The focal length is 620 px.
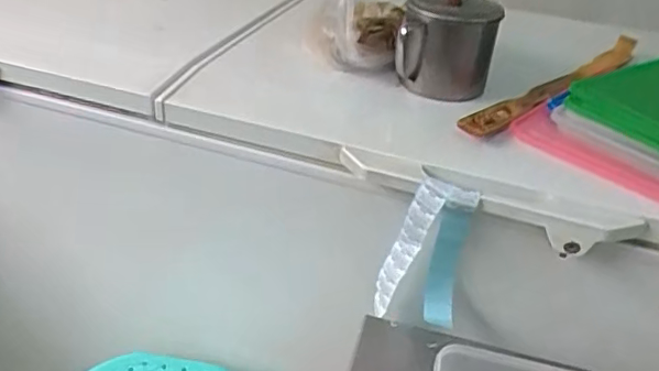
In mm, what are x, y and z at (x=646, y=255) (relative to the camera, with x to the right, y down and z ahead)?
(336, 75, 684)

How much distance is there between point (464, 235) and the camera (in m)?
0.715

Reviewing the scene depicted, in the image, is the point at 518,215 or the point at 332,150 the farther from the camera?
the point at 332,150

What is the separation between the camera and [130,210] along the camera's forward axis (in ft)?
3.158

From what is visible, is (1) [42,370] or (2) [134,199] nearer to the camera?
(2) [134,199]

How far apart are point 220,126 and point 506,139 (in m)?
0.342

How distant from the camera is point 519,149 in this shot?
749mm

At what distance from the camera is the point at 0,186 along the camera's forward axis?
0.998m

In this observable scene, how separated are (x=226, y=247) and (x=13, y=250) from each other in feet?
1.341

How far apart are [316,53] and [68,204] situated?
1.516ft

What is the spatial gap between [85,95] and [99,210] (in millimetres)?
230

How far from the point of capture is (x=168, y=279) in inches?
41.96

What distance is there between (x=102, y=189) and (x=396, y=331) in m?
0.521

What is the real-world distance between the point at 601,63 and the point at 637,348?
43.9 centimetres

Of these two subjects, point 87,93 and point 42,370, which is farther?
point 42,370

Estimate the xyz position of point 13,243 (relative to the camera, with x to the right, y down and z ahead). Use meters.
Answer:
(-0.555, 0.103, 1.074)

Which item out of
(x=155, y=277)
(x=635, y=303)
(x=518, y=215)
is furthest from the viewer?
(x=155, y=277)

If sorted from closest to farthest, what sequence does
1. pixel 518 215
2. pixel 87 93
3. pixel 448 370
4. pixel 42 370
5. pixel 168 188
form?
1. pixel 448 370
2. pixel 518 215
3. pixel 87 93
4. pixel 168 188
5. pixel 42 370

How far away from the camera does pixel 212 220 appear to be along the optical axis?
3.090 feet

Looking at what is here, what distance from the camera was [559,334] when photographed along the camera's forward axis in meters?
0.786

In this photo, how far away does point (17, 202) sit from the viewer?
1.016 metres

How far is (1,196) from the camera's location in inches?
39.88

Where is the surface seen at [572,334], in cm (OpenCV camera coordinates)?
(29.5, 18.0, 77.9)
